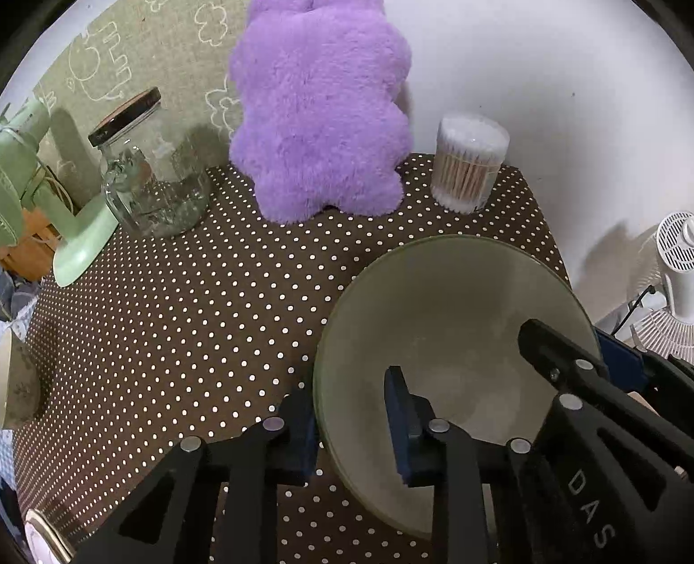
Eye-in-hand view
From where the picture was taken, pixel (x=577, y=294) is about 50 cm away.
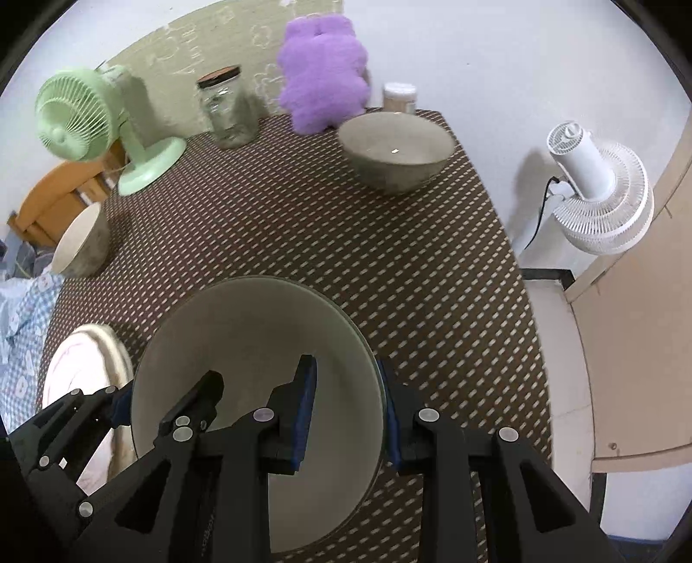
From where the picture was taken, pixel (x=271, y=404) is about 8 cm away.
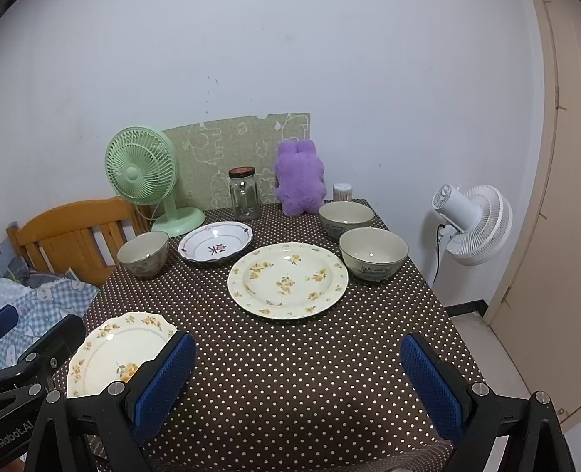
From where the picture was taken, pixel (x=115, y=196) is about 74 cm away.
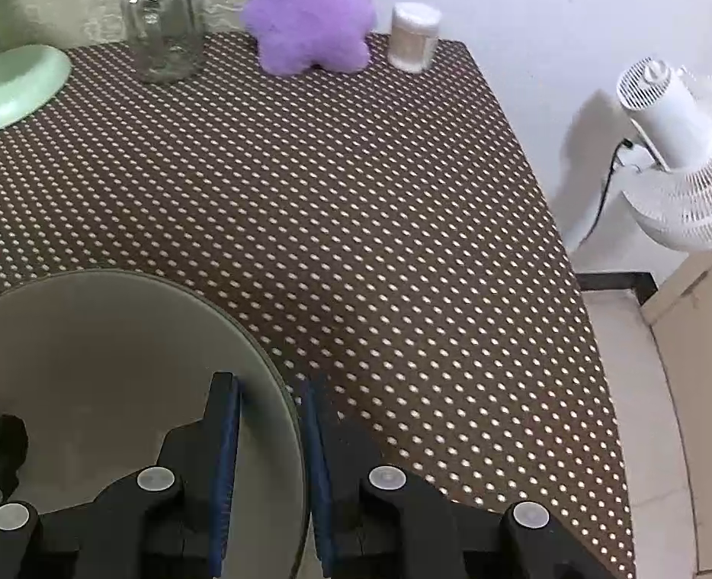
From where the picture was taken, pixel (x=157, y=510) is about 7 cm away.
